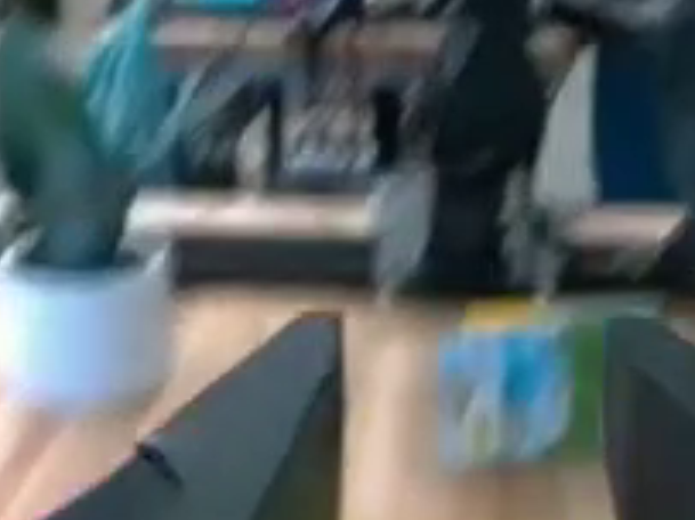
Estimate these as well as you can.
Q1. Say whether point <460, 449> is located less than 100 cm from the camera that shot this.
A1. Yes

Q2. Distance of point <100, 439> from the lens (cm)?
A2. 60.6

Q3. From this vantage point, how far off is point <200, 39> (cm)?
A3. 183.6

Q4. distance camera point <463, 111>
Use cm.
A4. 71.6

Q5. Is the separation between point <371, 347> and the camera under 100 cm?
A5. Yes

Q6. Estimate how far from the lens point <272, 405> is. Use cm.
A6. 8.4

